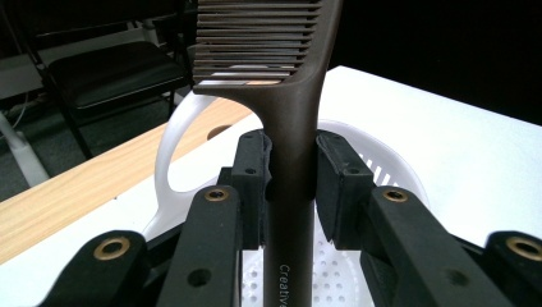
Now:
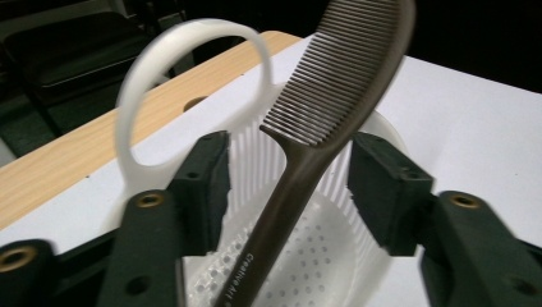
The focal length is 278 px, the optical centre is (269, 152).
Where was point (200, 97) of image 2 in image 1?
[224, 126]
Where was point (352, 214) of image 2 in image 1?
hidden
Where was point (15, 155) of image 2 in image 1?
[46, 171]
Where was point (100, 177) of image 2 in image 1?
[127, 199]
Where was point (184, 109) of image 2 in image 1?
[209, 136]
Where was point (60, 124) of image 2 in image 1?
[89, 143]
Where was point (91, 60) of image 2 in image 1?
[123, 85]
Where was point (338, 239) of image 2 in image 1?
[353, 276]
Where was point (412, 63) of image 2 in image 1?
[431, 100]
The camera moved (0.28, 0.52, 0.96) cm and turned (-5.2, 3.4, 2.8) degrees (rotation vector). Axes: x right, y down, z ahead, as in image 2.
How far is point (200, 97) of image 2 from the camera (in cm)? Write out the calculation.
Match in image 1: (224, 126)
Lens distortion: small
With the camera's turn undone = (224, 126) rotated by (5.2, -3.4, -2.8) degrees = (204, 103)
Disparity in y = 103 − 97 = 6 px, too small to triangulate
Depth by eye ≈ 34.0 cm
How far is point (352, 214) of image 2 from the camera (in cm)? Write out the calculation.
Match in image 1: hidden, so can't triangulate
Depth by eye ≈ 20.3 cm
